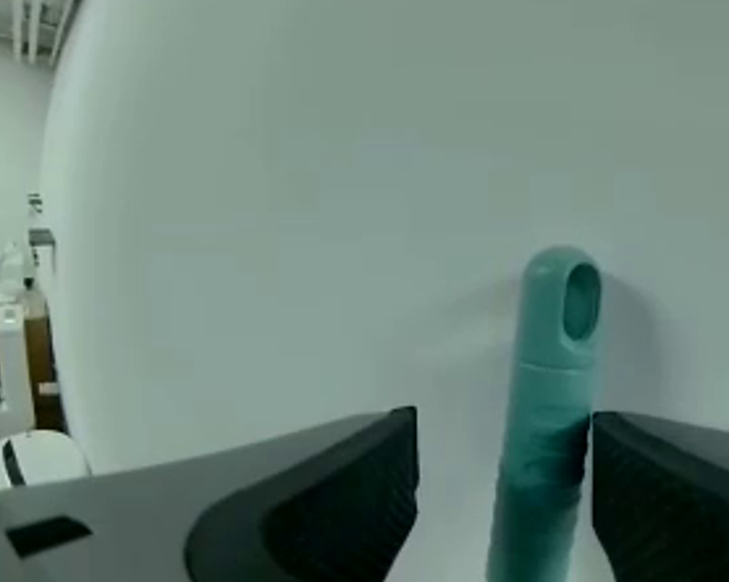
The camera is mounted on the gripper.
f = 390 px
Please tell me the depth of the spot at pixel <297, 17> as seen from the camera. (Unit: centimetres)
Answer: Approximately 19 cm.
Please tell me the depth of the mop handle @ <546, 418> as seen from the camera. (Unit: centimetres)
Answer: Approximately 10 cm.
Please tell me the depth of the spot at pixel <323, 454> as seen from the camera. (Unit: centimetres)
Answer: Approximately 9 cm.
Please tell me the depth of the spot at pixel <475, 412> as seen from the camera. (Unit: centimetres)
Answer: Approximately 14 cm.
